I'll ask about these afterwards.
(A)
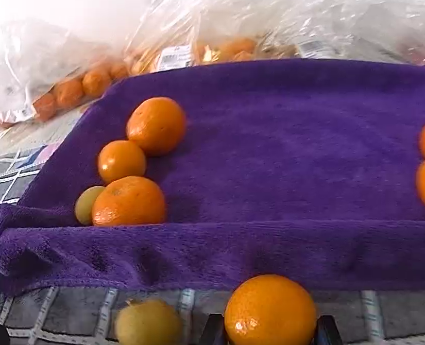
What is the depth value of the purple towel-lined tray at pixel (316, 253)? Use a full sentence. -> In camera coordinates, the purple towel-lined tray at pixel (316, 253) has a depth of 0.114 meters.
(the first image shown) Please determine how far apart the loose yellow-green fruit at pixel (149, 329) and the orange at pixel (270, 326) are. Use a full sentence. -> The real-world distance between the loose yellow-green fruit at pixel (149, 329) and the orange at pixel (270, 326) is approximately 0.047 meters.
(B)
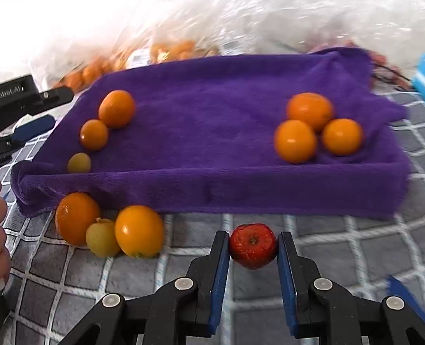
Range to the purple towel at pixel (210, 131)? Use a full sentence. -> As far as I can tell, the purple towel at pixel (210, 131) is 0.225 meters from the camera.
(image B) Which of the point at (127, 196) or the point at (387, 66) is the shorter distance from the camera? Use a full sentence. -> Of the point at (387, 66) and the point at (127, 196), the one nearer the lens is the point at (127, 196).
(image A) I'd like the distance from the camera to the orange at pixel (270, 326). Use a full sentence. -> In camera coordinates, the orange at pixel (270, 326) has a depth of 0.092 meters.
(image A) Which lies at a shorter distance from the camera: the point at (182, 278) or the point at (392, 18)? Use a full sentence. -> Checking the point at (182, 278) against the point at (392, 18), the one with less depth is the point at (182, 278).
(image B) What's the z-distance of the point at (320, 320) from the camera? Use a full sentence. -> The distance between the lens and the point at (320, 320) is 0.060 meters.
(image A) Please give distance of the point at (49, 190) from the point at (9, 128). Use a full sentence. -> In the real scene, the point at (49, 190) and the point at (9, 128) are separated by 0.329 meters, point to point.
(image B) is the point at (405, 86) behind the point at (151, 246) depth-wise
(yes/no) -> Yes.
